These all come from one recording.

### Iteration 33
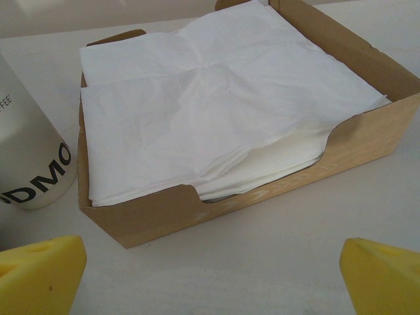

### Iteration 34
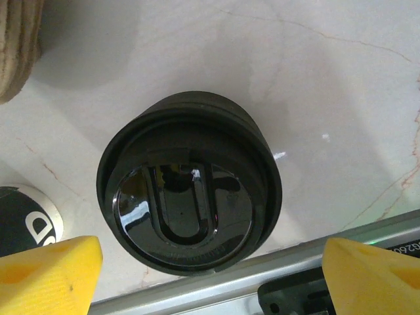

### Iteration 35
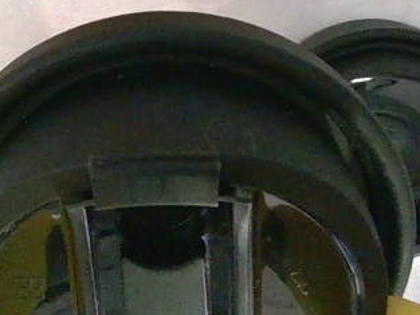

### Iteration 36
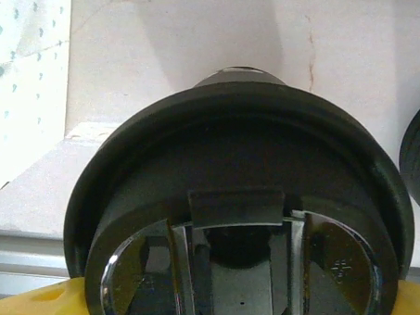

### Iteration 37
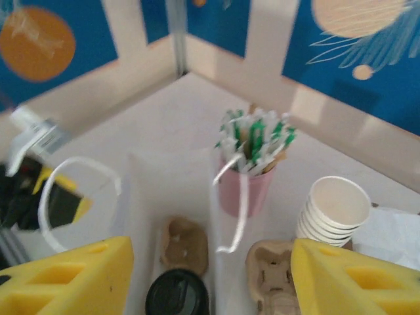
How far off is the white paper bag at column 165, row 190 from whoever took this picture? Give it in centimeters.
40 centimetres
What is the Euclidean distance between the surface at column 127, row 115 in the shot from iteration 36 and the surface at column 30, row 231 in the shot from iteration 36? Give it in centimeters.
11 centimetres
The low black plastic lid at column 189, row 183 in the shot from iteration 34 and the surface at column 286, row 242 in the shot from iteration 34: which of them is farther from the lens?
the surface at column 286, row 242 in the shot from iteration 34
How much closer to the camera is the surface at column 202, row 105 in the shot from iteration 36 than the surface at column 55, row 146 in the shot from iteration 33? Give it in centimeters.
12 centimetres
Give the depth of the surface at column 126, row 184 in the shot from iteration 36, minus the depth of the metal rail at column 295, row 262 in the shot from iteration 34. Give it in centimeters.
-10 centimetres
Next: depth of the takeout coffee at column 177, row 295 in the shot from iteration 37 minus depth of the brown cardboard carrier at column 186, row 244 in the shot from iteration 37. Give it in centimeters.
-15 centimetres
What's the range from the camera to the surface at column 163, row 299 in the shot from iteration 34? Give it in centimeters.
21 centimetres
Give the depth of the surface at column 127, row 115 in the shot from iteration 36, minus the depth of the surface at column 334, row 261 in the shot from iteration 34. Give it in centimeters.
12 centimetres
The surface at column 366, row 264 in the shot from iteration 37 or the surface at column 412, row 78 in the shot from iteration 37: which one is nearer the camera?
the surface at column 366, row 264 in the shot from iteration 37
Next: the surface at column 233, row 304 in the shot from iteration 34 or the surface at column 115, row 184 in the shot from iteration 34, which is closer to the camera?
the surface at column 115, row 184 in the shot from iteration 34
